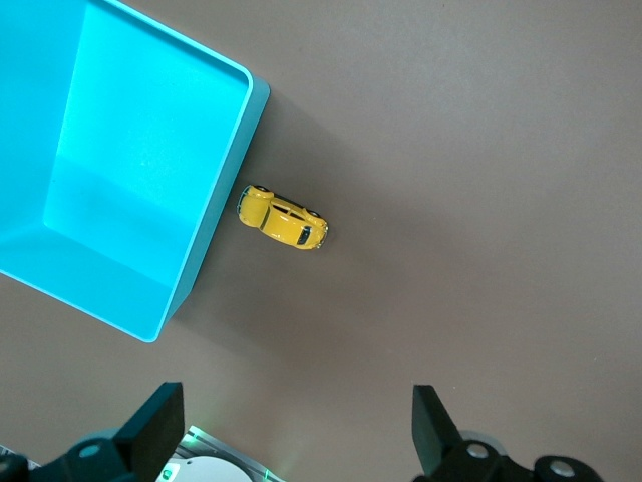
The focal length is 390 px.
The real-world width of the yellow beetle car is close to 49mm.
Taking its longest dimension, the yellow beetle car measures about 112mm.
